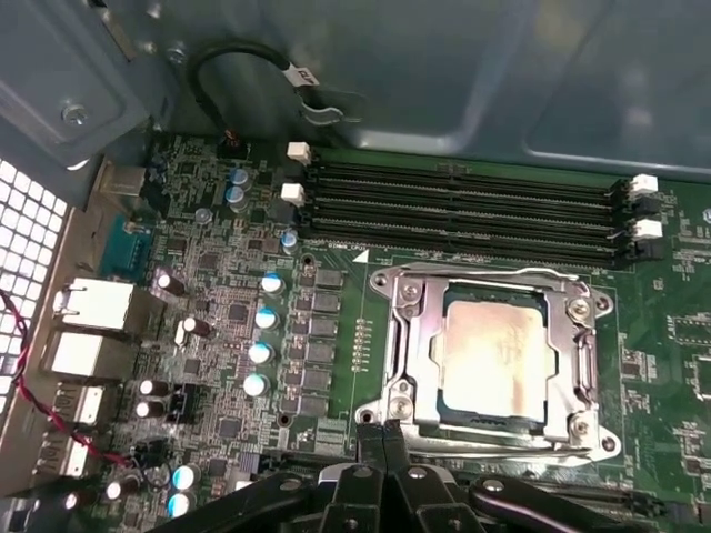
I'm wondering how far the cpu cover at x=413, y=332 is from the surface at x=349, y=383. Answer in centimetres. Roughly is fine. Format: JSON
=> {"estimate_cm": 3}
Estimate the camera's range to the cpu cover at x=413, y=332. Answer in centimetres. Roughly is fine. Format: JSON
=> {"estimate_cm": 18}
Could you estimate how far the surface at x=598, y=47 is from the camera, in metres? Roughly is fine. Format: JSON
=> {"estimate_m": 0.14}
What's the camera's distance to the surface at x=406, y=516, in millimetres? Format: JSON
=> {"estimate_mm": 94}
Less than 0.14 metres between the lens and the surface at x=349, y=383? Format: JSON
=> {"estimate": false}
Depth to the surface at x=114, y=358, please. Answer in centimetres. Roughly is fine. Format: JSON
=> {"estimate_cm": 16}
